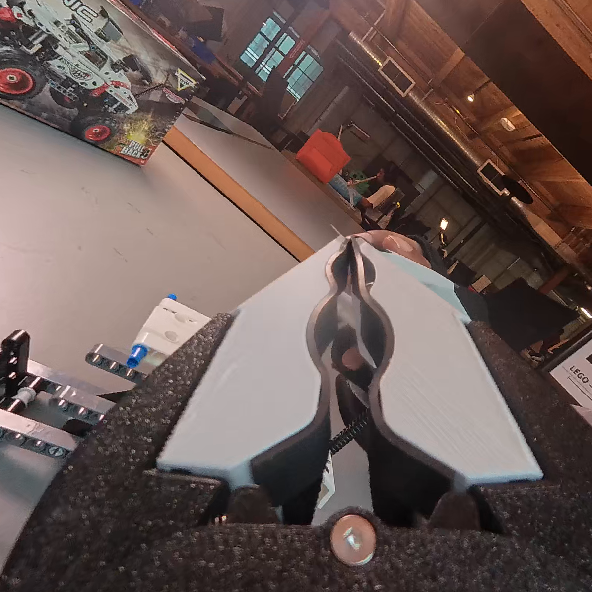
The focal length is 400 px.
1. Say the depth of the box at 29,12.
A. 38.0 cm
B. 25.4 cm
A. 38.0 cm
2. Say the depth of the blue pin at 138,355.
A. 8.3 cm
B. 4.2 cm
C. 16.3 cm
C. 16.3 cm
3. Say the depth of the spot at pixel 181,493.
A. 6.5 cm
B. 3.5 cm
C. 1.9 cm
A. 6.5 cm
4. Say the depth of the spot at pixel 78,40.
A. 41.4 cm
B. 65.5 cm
A. 41.4 cm
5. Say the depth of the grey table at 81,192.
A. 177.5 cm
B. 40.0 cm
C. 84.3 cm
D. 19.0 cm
B. 40.0 cm
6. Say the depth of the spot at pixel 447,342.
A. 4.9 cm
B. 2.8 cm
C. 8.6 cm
C. 8.6 cm
